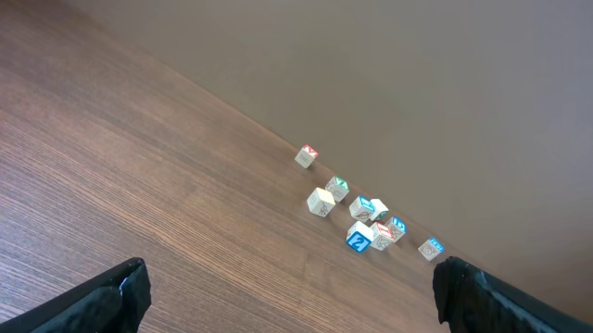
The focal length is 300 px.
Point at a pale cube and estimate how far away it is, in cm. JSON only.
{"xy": [320, 202], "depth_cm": 46.4}
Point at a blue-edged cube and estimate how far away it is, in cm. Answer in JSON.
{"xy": [359, 237], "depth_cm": 45.1}
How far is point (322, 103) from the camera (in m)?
0.589
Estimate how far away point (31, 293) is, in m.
0.197
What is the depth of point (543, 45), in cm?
49.7
